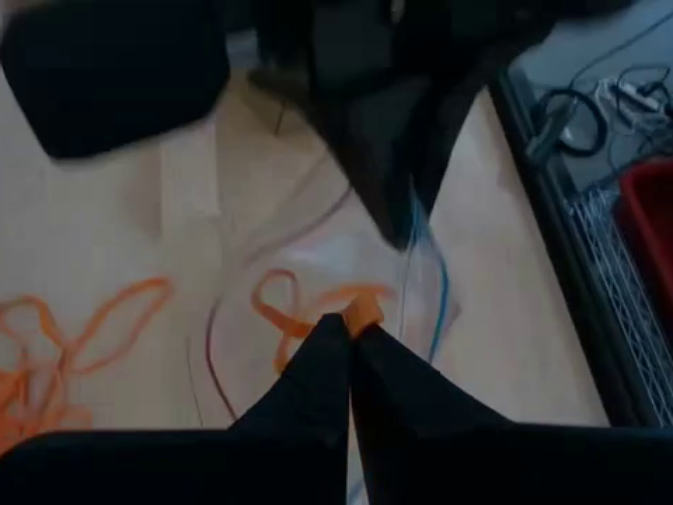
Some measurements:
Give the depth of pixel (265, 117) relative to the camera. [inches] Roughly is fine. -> Approx. 15 in
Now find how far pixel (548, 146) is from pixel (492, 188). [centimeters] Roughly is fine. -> Approx. 7 cm
